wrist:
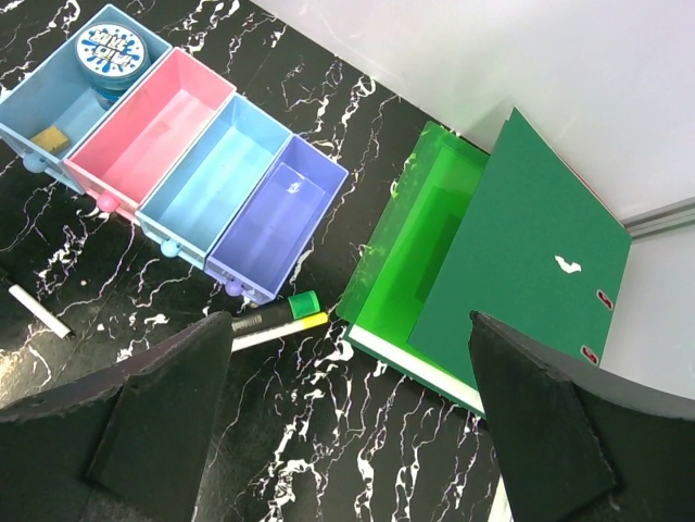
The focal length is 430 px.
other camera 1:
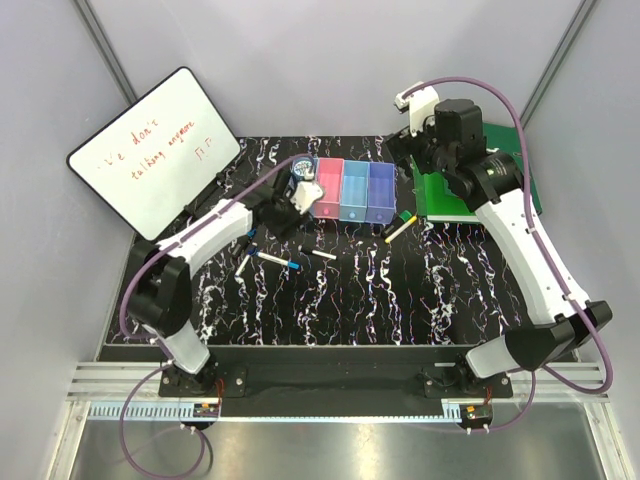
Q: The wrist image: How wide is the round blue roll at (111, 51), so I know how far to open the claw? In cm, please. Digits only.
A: 6.6
